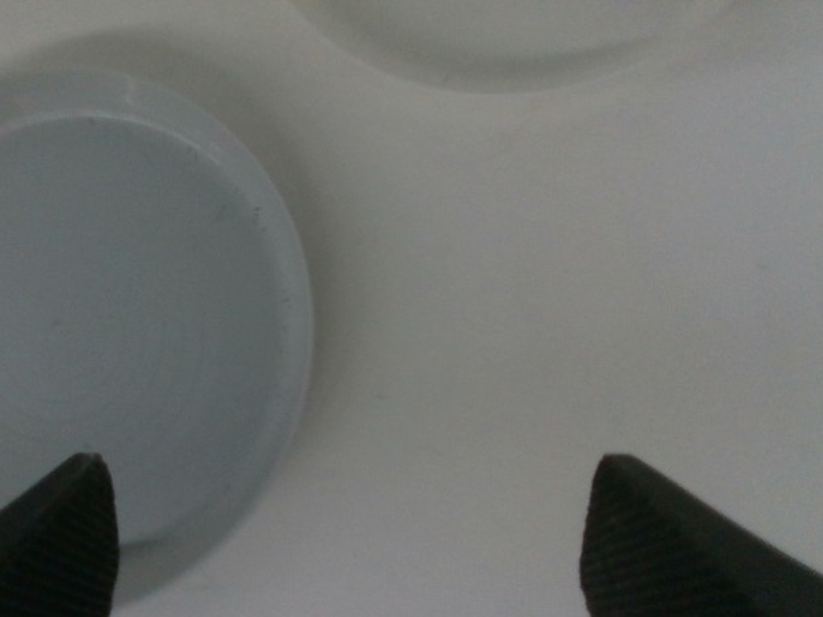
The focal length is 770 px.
(1) How far to go forward till I'm level with the grey bowl at column 52, row 326?
Solution: 154mm
